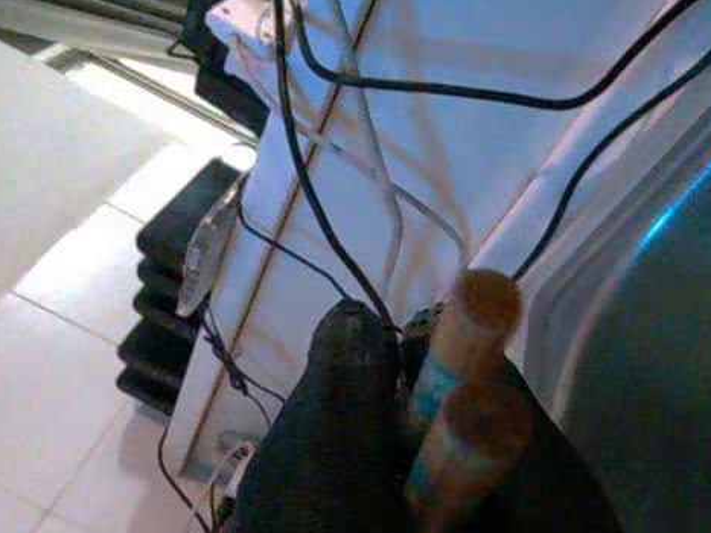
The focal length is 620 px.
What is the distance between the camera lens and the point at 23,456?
877 mm

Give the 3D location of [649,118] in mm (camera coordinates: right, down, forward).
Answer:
(186, -94, 387)

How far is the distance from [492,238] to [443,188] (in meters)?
0.060

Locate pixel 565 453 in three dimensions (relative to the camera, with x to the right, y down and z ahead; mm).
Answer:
(23, 21, 67)

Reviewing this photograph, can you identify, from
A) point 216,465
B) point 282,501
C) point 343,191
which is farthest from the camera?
point 216,465

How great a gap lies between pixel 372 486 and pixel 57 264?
115.3 cm

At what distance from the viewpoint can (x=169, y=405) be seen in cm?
88.3

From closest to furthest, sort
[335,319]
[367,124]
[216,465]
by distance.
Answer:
[335,319] < [367,124] < [216,465]

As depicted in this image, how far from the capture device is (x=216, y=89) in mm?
554

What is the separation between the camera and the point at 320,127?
0.462 m

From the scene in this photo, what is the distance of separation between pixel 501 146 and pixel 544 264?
0.094 m

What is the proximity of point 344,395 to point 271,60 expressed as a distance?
424 millimetres

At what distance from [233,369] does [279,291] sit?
98mm

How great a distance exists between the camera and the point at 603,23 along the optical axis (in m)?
0.365

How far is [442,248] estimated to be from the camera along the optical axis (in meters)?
0.518

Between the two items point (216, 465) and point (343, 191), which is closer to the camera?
point (343, 191)

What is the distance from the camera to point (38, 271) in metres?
1.064

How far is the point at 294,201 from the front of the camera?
0.518m

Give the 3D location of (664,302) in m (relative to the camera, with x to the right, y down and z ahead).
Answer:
(0.178, 0.021, 0.350)

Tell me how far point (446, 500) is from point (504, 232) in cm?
44.1

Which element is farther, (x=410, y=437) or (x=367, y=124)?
(x=367, y=124)

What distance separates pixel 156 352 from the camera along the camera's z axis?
83.6 cm

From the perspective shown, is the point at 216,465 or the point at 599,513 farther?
the point at 216,465
